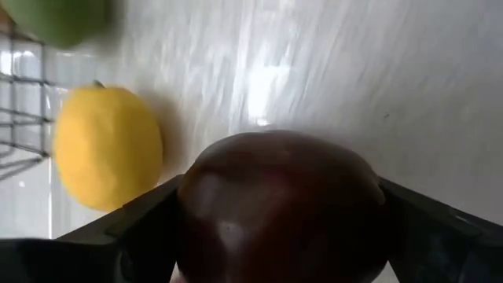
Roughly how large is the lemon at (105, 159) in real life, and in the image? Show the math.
Physical span ~ 6.0 cm
Edge pixels: (94, 208), (123, 88)
Span in the image = sqrt((123 - 94)**2 + (208 - 88)**2) = 123 px
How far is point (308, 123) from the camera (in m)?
0.14
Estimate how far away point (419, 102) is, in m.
0.12
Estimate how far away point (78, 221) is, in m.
0.18
